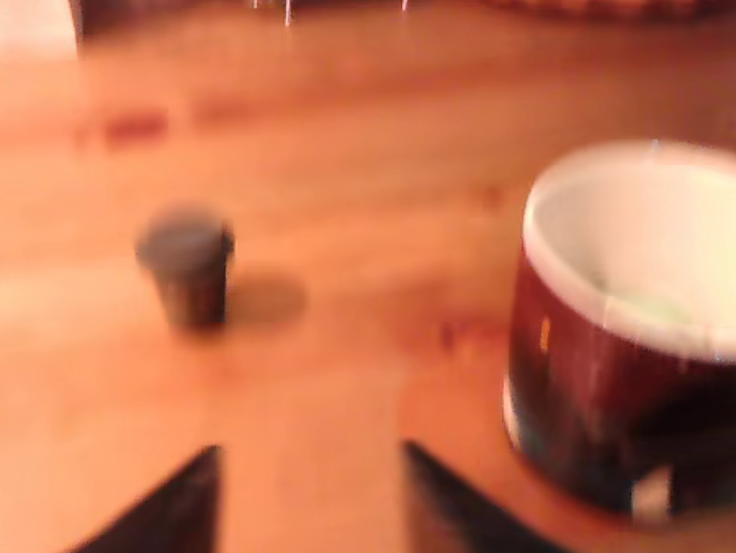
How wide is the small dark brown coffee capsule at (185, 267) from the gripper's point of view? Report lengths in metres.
Close to 0.029 metres.
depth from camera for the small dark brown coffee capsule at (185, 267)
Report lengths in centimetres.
About 25.6 centimetres from the camera.
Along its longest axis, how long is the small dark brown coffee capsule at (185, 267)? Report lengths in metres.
About 0.047 metres, I think.
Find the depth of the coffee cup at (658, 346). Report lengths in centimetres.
I'd estimate 17.1 centimetres.
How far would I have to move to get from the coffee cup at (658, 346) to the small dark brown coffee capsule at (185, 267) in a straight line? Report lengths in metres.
Straight line: 0.147 metres.
